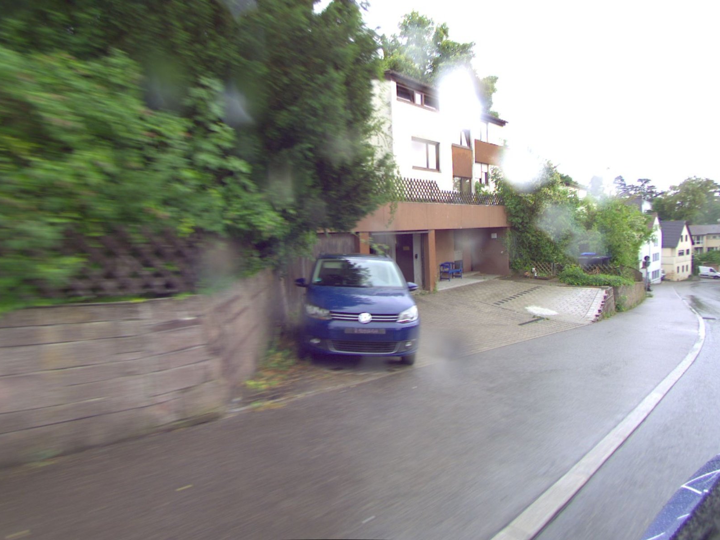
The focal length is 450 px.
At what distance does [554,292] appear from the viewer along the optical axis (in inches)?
663

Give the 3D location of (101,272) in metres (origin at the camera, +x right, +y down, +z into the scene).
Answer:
(-2.12, 0.02, 3.57)

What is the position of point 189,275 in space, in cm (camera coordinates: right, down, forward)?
(-153, 5, 393)

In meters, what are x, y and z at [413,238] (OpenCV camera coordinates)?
(2.01, -1.14, 17.15)

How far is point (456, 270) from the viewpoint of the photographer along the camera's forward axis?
2039 cm

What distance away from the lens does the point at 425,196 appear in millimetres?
16154

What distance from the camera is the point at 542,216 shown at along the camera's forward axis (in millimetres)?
22161

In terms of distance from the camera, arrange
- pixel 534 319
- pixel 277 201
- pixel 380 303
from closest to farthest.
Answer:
pixel 277 201 → pixel 380 303 → pixel 534 319

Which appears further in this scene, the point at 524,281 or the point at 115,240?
the point at 524,281

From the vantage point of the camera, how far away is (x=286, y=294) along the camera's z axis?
996 cm

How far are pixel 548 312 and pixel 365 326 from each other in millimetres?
10551

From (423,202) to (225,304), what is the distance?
39.3 feet

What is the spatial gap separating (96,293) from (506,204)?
19919mm

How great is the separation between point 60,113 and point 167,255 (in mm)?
1313

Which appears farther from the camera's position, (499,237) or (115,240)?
(499,237)

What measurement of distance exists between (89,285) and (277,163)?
3.19m

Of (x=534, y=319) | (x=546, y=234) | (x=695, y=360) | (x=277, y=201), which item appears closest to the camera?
(x=277, y=201)

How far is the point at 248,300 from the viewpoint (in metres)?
5.82

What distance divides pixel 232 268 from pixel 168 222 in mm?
1581

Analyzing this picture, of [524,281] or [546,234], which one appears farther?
[546,234]

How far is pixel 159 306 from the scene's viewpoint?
365 cm

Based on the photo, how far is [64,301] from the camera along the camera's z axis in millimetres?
3253

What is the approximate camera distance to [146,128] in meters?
3.34
